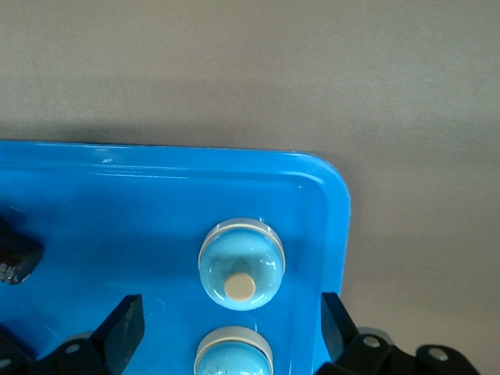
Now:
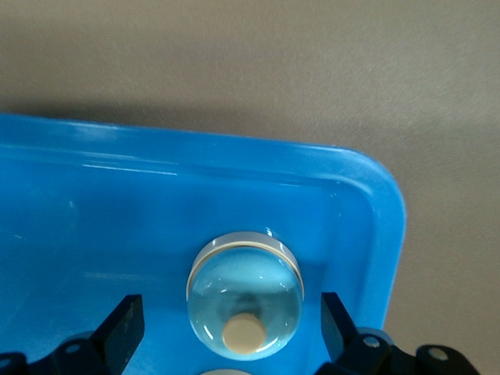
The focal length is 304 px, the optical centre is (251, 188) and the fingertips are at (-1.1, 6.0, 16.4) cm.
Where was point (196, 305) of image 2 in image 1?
[205, 271]
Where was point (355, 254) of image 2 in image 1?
[318, 229]
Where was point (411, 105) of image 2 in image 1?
[355, 118]
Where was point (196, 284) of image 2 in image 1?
[205, 256]
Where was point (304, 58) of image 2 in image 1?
[274, 89]
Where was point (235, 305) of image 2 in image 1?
[233, 267]
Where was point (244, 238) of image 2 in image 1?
[239, 222]
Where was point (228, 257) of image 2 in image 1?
[227, 235]
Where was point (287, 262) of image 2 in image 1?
[271, 238]
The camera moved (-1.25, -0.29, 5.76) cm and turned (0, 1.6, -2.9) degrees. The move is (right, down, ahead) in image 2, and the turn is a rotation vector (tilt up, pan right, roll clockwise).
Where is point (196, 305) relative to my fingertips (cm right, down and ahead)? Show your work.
In image 1: (205, 271)
Lens distortion: small
With the camera's turn undone = (205, 271) rotated by (0, -1.6, 2.9) degrees = (192, 269)
Disparity in y = 269 − 305 = -36 px
Pixels from centre = 269 − 188 = 81 px
Depth = (focal length × move down − pixels from centre × move ahead) / disparity = (304 × (-0.29) − 81 × 5.76) / (-36) = (-88.16 − 466.56) / (-36) = -554.72 / (-36) = 15.4 cm
Right of the camera = (x − centre x) × depth / focal length = (196 − 251) × 15.4 / 304 = -2.8 cm
Down from the camera = (y − centre y) × depth / focal length = (305 − 188) × 15.4 / 304 = 5.9 cm
From the fingertips = (right, down, depth) − fingertips = (-2.8, 5.9, 15.4) − (-1.1, 6.0, 16.4) = (-1.7, -0.1, -1.0) cm
Between the fingers? yes
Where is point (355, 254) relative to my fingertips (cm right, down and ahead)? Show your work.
In image 1: (318, 229)
Lens distortion: small
With the camera's turn undone = (318, 229) rotated by (0, -1.6, 2.9) degrees = (307, 232)
Disparity in x = 307 − 355 = -48 px
Pixels from centre = 307 − 251 = 56 px
Depth = (focal length × move right − pixels from centre × move ahead) / disparity = (304 × (-1.25) − 56 × 5.76) / (-48) = (-380 − 322.56) / (-48) = -702.56 / (-48) = 14.6 cm
Right of the camera = (x − centre x) × depth / focal length = (355 − 251) × 14.6 / 304 = 5.0 cm
Down from the camera = (y − centre y) × depth / focal length = (254 − 188) × 14.6 / 304 = 3.2 cm
From the fingertips = (right, down, depth) − fingertips = (5.0, 3.2, 14.6) − (-1.1, 6.0, 16.4) = (6.1, -2.8, -1.8) cm
Between the fingers? no
